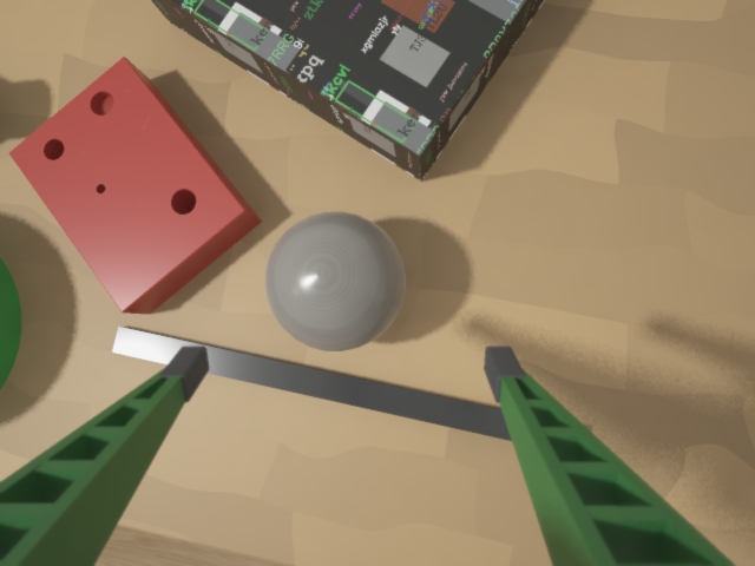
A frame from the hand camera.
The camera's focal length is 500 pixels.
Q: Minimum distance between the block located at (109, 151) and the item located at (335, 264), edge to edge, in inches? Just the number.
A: 1.0
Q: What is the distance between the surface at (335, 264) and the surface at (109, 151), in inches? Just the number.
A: 5.1
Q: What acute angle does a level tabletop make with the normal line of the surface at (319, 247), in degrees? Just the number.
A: 68
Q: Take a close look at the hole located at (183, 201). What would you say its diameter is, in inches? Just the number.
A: 0.5
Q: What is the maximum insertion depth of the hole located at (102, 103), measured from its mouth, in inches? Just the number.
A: 0.2
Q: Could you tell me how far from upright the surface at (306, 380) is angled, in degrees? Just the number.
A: 90
